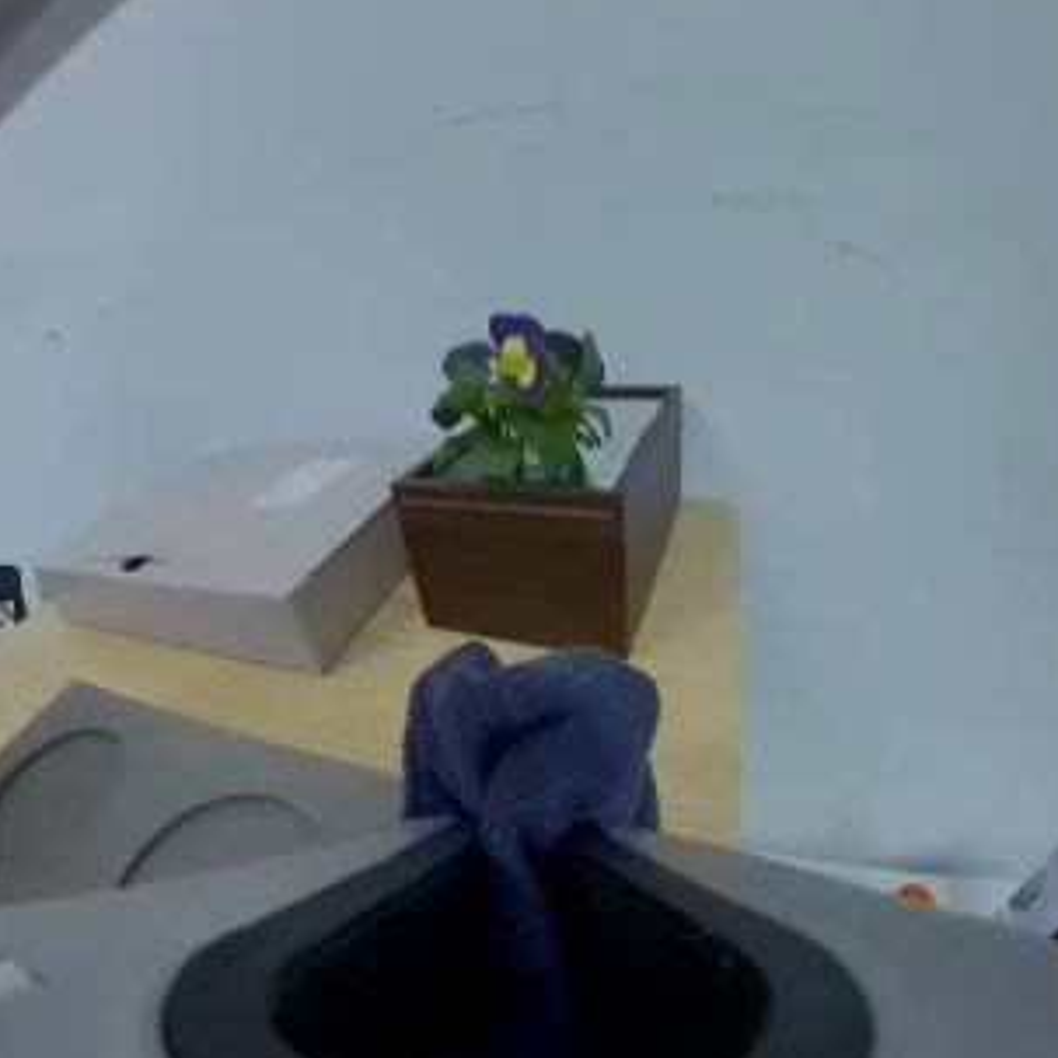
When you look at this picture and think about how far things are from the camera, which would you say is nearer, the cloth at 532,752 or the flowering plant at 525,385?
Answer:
Going with the cloth.
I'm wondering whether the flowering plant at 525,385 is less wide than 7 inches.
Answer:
Yep.
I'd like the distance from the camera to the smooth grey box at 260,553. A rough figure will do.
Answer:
Estimated at 12 inches.
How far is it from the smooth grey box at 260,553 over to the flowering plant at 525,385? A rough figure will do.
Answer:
It comes to 8 inches.
